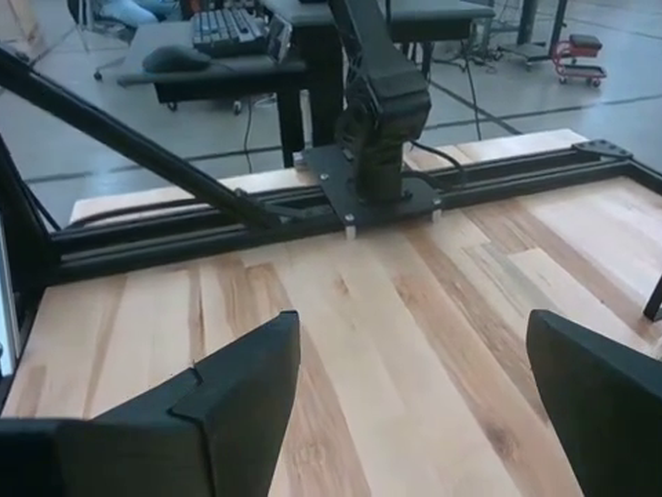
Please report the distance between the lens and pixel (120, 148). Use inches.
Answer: about 15.8 inches
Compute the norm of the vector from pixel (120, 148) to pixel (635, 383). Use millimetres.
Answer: about 419 millimetres
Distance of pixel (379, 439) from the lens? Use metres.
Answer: about 0.301 metres
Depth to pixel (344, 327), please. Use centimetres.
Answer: about 38.9 centimetres
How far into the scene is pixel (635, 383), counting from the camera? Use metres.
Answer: about 0.065 metres
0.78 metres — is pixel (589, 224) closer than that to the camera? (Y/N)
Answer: Y
